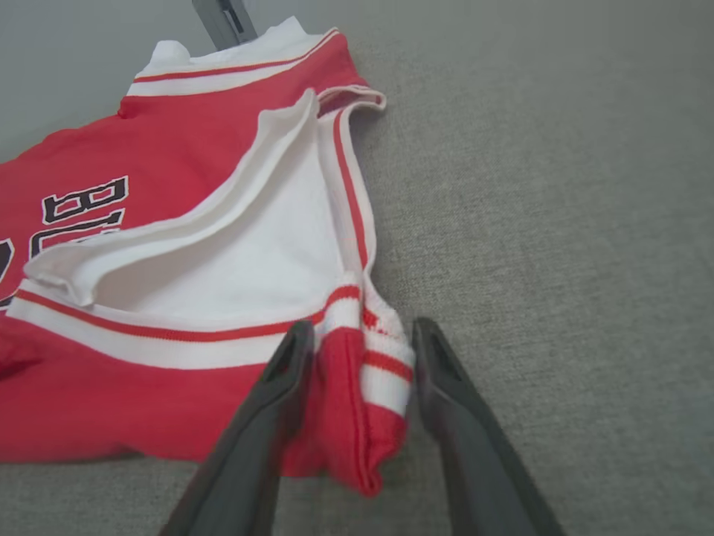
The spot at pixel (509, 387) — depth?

Somewhere near 102 millimetres.

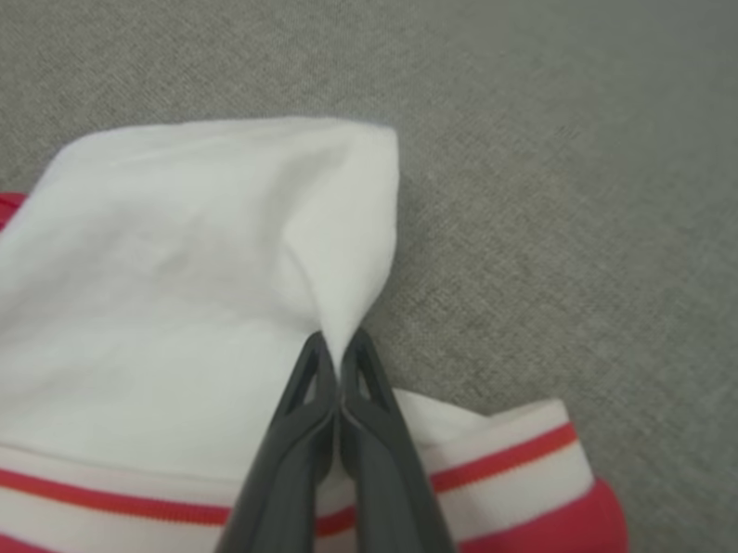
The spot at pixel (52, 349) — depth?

Somewhere near 92 millimetres.

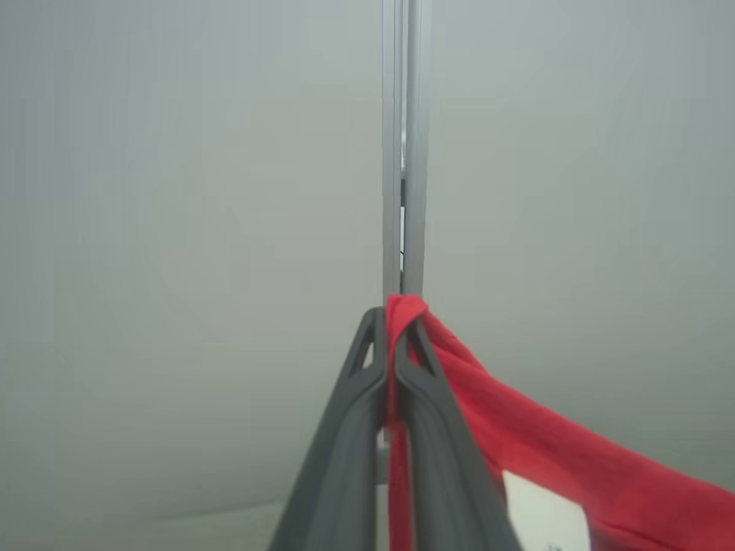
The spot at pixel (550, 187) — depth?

Somewhere near 666 millimetres.

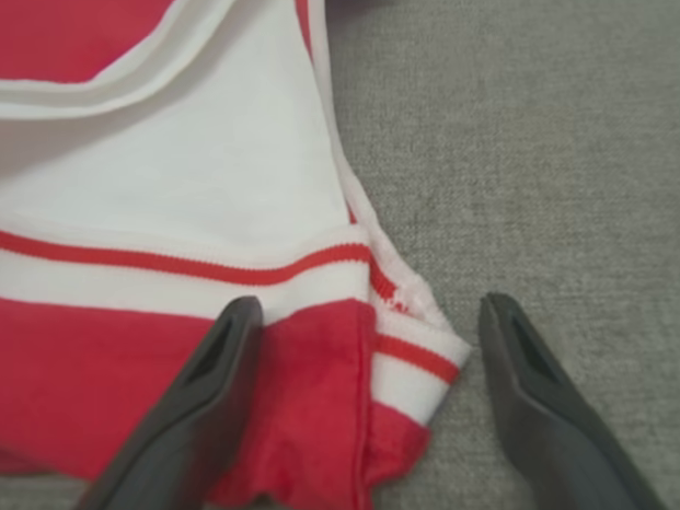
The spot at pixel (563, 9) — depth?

Somewhere near 157 millimetres.

